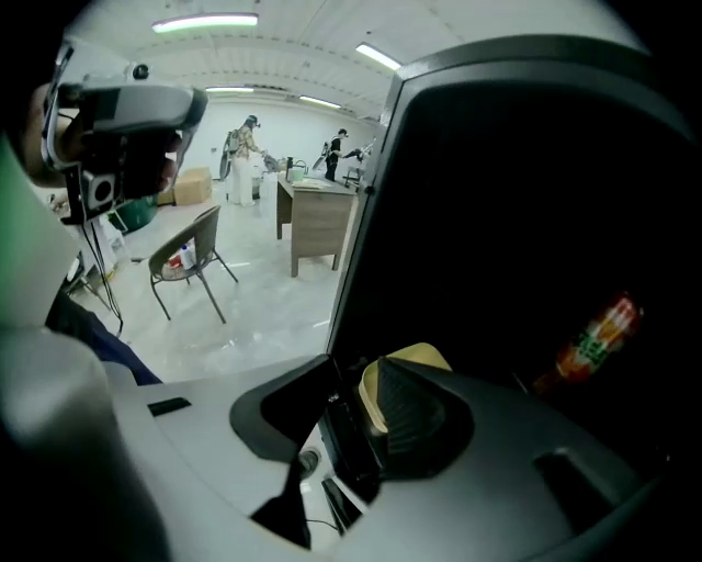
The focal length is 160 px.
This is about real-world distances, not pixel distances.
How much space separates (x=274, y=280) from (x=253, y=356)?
2.238 ft

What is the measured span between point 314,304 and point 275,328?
0.343 metres

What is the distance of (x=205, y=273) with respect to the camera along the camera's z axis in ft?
3.912

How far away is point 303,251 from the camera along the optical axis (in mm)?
1296

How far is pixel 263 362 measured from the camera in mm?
827

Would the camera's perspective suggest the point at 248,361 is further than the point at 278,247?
No

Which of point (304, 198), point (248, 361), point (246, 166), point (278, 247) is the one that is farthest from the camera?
point (246, 166)

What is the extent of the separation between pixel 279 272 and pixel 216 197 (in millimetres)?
3137

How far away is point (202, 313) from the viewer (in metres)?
0.921

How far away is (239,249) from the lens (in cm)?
156.1

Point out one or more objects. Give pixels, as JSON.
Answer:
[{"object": "orange-labelled bottle", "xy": [595, 336]}, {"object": "yellow container", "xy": [408, 357]}]

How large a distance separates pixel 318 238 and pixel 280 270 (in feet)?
1.653

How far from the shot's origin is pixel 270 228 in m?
2.056

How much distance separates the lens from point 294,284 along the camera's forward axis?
1.370 m

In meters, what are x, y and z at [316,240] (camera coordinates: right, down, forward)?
(-0.299, -0.298, 1.290)

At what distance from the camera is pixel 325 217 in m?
1.197

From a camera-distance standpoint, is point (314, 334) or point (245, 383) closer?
point (245, 383)

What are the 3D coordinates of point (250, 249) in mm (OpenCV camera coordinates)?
(-1110, -307, 1605)
